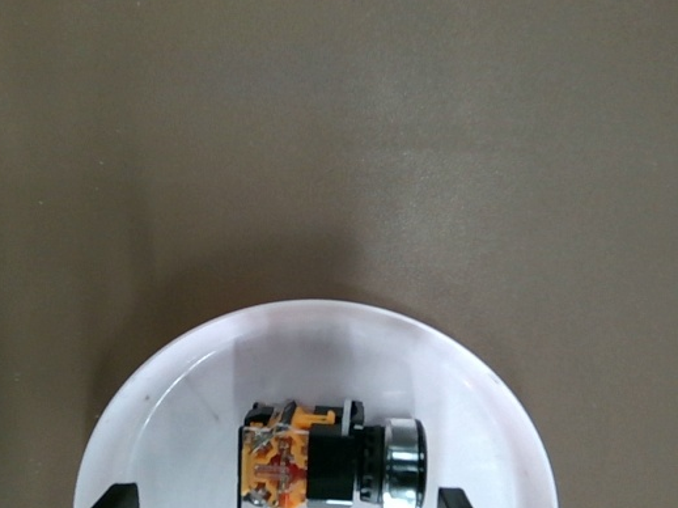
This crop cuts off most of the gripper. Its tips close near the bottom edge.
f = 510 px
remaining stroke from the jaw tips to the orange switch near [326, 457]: 1.1 centimetres
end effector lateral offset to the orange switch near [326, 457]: 1.1 centimetres right
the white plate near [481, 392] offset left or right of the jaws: 6.8 centimetres right
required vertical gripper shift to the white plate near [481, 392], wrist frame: 2.8 centimetres up
